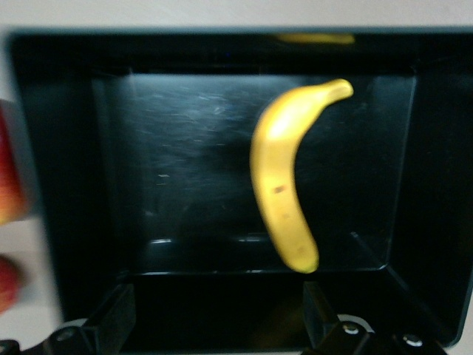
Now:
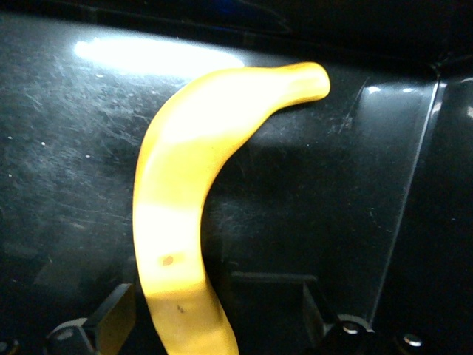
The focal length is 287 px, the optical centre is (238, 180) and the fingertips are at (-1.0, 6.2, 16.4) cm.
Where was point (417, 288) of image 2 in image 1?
[416, 196]
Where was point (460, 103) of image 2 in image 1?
[428, 87]
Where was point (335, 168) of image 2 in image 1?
[359, 134]
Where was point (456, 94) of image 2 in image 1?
[426, 82]
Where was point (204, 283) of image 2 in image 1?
[296, 202]
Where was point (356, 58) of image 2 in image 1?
[365, 69]
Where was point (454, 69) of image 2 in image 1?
[424, 68]
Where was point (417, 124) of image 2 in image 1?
[405, 102]
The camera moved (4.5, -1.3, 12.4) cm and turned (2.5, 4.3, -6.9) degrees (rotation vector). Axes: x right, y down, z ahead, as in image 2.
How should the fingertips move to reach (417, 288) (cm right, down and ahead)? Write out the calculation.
Same point in image 1: (416, 196)
Lens distortion: small
Without the rotation = (416, 196) rotated by (-2.5, -4.3, 6.9) degrees = (384, 227)
Disparity in y = 227 - 288 = -61 px
Pixels from centre = 227 - 180 = 47 px
Depth = (focal length * move down - pixels from centre * move ahead) / disparity = (287 * (-1.3) - 47 * 12.4) / (-61) = (-373.1 - 582.8) / (-61) = -955.9 / (-61) = 15.7 cm
Right of the camera = (x - centre x) * depth / focal length = (417 - 238) * 15.7 / 287 = 9.8 cm
Down from the camera = (y - centre y) * depth / focal length = (288 - 180) * 15.7 / 287 = 5.9 cm
Offset = (right, down, depth) - fingertips = (9.8, 5.9, 15.7) - (-1.0, 6.2, 16.4) = (10.8, -0.3, -0.7) cm
Would the fingertips close on that exact spot? no
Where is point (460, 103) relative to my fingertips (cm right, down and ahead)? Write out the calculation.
Same point in image 1: (428, 87)
Lens distortion: small
Without the rotation = (428, 87) rotated by (-2.5, -4.3, 6.9) degrees = (405, 125)
Disparity in x = 405 - 460 = -55 px
Pixels from centre = 405 - 238 = 167 px
Depth = (focal length * move right - pixels from centre * move ahead) / disparity = (287 * 4.5 - 167 * 12.4) / (-55) = (1291.5 - 2070.8) / (-55) = -779.3 / (-55) = 14.2 cm
Right of the camera = (x - centre x) * depth / focal length = (460 - 238) * 14.2 / 287 = 11.0 cm
Down from the camera = (y - centre y) * depth / focal length = (103 - 180) * 14.2 / 287 = -3.8 cm
Offset = (right, down, depth) - fingertips = (11.0, -3.8, 14.2) - (-1.0, 6.2, 16.4) = (12.0, -10.0, -2.2) cm
Would the fingertips close on that exact spot? no
